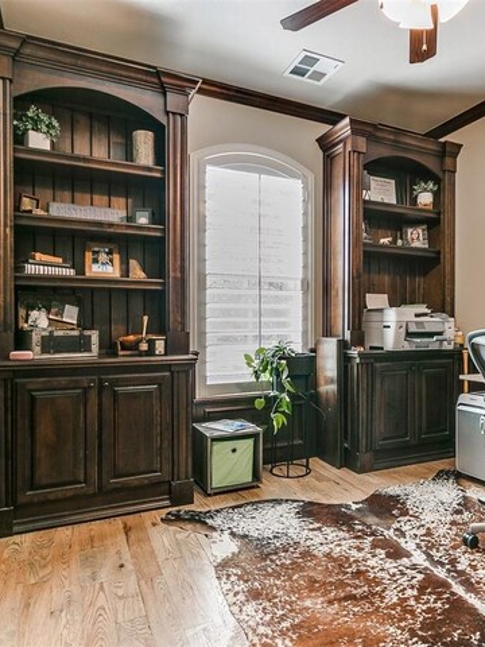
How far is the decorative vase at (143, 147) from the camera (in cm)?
306.8
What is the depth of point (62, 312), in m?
3.044
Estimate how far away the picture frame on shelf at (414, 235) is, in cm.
426.2
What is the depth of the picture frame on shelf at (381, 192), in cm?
415.6
